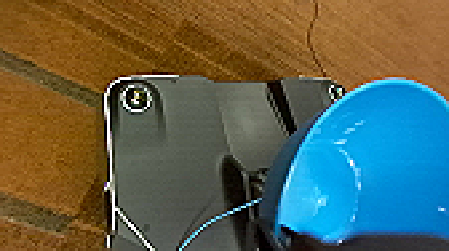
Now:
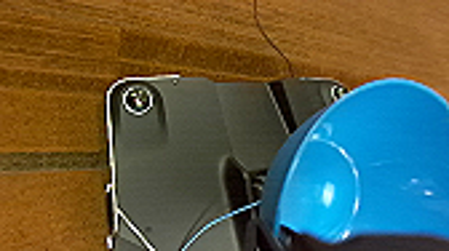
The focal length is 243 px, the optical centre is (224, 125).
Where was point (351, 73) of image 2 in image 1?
hidden
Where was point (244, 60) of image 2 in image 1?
hidden
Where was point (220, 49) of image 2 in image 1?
[261, 67]
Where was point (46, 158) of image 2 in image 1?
[78, 90]
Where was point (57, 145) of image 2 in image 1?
[92, 84]
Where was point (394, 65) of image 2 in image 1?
hidden
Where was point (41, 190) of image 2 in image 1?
[61, 114]
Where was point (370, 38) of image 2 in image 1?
hidden
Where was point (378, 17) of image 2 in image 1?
hidden
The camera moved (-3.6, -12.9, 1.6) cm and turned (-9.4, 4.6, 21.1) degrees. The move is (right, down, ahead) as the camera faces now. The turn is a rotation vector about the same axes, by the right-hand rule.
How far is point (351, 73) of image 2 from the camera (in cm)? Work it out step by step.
Same point in image 1: hidden, so can't triangulate
Depth by eye ≈ 120.7 cm
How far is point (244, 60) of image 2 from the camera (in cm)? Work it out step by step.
Same point in image 1: hidden, so can't triangulate
Depth by eye ≈ 97.1 cm
